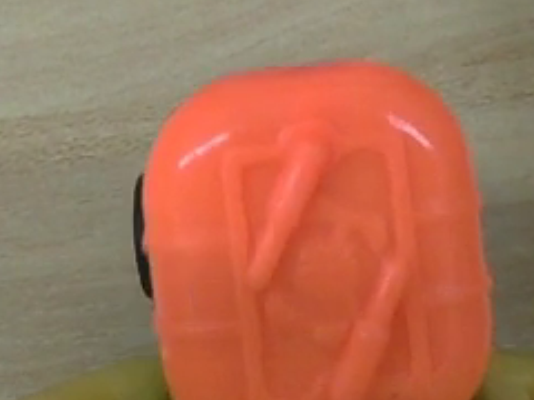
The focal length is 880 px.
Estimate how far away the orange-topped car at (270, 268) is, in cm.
6.9
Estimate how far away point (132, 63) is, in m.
0.12
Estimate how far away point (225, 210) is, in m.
0.07
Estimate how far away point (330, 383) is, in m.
0.07
